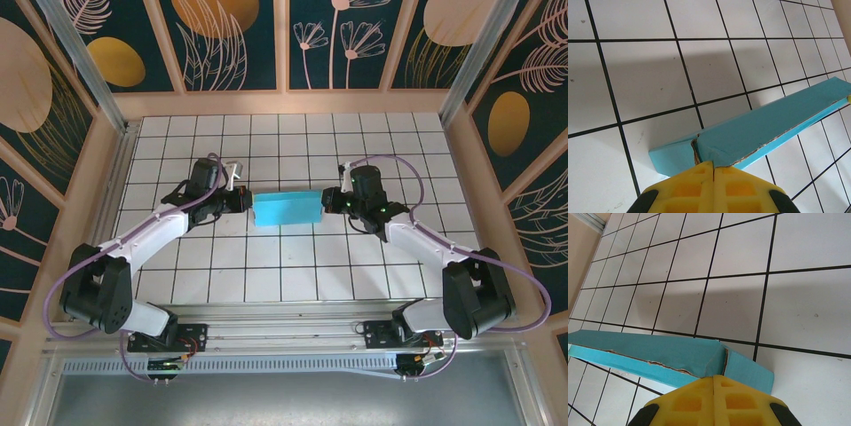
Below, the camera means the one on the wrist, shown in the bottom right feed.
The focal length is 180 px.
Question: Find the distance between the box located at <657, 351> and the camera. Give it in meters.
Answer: Roughly 0.123 meters.

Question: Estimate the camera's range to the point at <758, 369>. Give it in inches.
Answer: Roughly 6.0 inches.

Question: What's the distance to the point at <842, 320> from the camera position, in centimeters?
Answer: Roughly 18.2 centimeters.

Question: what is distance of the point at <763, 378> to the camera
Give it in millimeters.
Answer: Roughly 167 millimeters.

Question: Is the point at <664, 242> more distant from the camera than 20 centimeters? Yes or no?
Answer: Yes.

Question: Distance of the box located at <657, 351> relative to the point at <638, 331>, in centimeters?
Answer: Roughly 25.3 centimeters.

